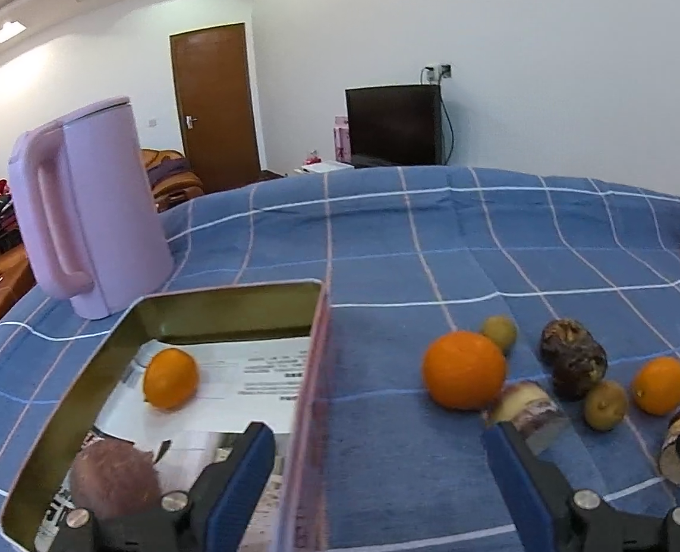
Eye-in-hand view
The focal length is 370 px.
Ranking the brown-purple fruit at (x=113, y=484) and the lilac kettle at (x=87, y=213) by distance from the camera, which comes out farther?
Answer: The lilac kettle.
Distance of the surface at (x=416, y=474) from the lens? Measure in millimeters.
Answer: Roughly 150 mm.
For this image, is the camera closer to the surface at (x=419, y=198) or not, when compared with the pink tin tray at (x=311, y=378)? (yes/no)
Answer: No.
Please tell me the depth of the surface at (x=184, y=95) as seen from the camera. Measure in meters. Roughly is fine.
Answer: Roughly 3.51 m.
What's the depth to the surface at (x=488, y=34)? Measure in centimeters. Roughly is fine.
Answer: Roughly 120 cm.
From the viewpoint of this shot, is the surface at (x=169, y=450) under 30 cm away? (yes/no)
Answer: Yes.
